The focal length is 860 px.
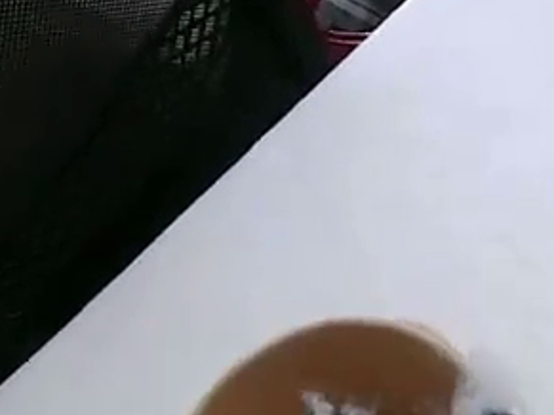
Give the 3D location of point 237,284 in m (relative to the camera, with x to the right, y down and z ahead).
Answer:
(-0.021, 0.041, 0.456)

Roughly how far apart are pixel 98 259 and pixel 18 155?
0.422 ft

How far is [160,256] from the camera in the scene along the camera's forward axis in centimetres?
49.6

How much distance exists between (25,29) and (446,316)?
1.523ft

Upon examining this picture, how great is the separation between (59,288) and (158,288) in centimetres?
38.1

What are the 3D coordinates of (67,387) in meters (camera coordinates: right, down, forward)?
(-0.111, 0.096, 0.473)

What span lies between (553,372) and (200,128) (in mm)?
545

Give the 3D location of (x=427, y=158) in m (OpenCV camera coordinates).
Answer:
(0.077, -0.025, 0.439)

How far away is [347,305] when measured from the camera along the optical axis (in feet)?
1.357

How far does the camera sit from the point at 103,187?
0.817 metres

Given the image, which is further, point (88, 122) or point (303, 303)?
point (88, 122)

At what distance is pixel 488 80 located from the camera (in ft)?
1.471

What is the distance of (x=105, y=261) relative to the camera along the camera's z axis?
845mm

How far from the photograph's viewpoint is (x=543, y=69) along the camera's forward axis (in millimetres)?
434

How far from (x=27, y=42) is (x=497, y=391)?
510mm

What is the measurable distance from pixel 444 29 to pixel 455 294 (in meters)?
0.173

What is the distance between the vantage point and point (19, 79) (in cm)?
73.2

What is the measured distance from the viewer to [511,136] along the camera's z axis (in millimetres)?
421

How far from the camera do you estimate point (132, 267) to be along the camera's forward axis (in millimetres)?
501

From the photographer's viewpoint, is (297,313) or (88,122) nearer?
(297,313)
